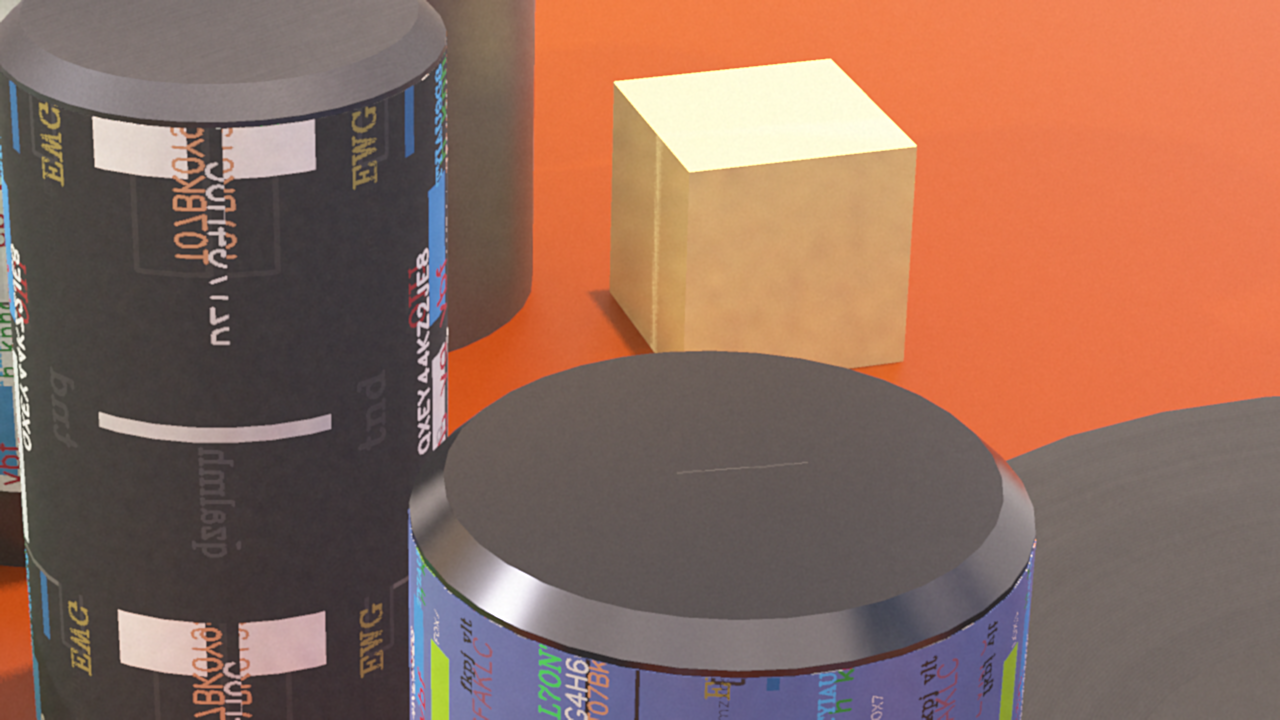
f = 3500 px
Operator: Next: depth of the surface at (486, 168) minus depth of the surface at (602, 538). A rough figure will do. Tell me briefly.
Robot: 28 cm behind.
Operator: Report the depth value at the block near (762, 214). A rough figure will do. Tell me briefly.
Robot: Maybe 66 cm.
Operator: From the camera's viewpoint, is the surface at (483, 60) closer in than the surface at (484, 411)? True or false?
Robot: false
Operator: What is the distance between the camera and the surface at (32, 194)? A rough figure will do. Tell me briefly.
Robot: 50 cm from the camera.
